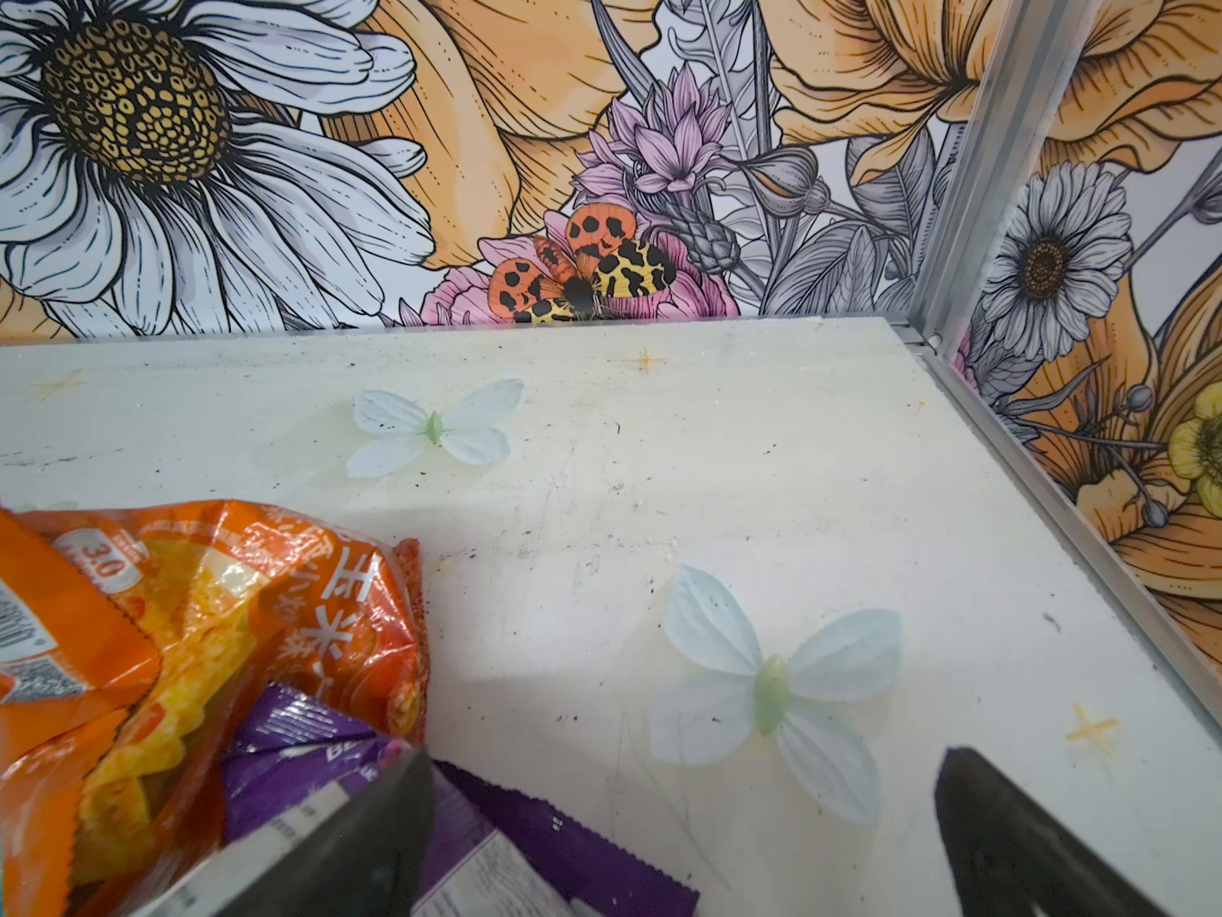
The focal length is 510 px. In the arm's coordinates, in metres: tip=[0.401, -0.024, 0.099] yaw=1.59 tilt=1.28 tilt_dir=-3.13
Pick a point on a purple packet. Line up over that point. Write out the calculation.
Purple packet: at (554, 841)
Spot straight below the gripper: (676, 888)
Error right in the image ≈ -0.035 m
Error up in the image ≈ 0.009 m
Image right, in the arm's axes = (cos(yaw), sin(yaw)) = (cos(1.59), sin(1.59)) = (-0.019, 1.000)
Image up, in the arm's axes = (-sin(yaw), cos(yaw)) = (-1.000, -0.019)
Move = error right × image right + error up × image up = -0.035 × (-0.019, 1.000) + 0.009 × (-1.000, -0.019) = (-0.008, -0.035) m
Target = tip + move = (0.401, -0.024) + (-0.008, -0.035) = (0.393, -0.059) m
Distance to move = √((-0.008)² + (-0.035)²) = 0.036 m
Lined up to begin with (within 0.02 m)? 0.036 ≥ 0.02, so no
